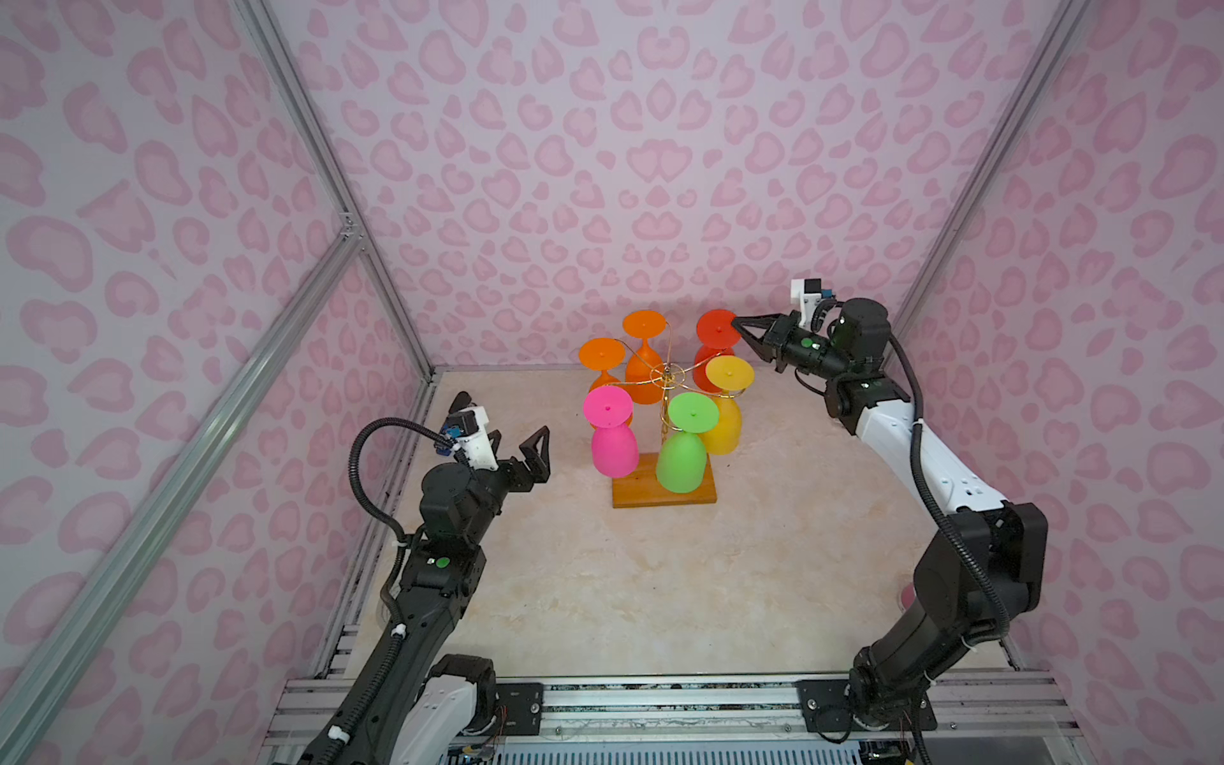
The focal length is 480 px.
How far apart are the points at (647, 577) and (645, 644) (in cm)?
11.4
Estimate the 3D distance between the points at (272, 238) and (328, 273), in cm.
9.6
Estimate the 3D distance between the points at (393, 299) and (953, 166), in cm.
116.5
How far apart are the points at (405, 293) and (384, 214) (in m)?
0.189
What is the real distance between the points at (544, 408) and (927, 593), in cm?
85.4
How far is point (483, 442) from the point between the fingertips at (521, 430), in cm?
11.1
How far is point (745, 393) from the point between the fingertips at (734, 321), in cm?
13.0
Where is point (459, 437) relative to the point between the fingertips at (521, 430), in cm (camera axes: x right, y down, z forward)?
-5.4, 0.2, -13.1
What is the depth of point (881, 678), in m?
0.637
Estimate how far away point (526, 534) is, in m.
0.944
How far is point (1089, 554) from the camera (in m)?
0.723
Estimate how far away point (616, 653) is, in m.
0.806
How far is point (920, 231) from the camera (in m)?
0.985
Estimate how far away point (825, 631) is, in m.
0.830
